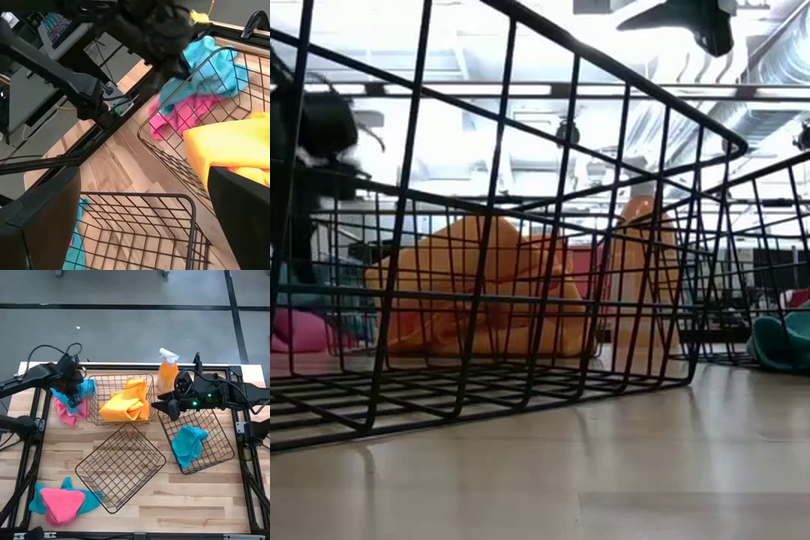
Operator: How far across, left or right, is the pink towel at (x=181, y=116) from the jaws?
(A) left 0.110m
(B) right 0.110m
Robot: (B) right 0.110m
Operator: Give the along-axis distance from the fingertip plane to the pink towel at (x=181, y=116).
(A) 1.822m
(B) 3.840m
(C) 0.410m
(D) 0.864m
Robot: (C) 0.410m
